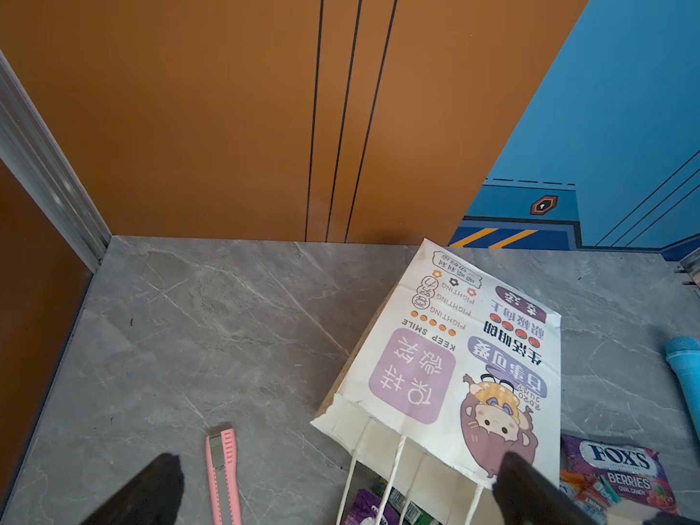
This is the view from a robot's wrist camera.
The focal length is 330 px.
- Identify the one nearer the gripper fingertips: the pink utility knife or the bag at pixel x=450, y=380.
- The bag.
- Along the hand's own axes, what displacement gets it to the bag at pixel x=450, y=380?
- Right 11.6 cm; down 14.4 cm; forward 19.6 cm.
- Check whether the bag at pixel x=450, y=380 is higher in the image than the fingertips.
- Yes.
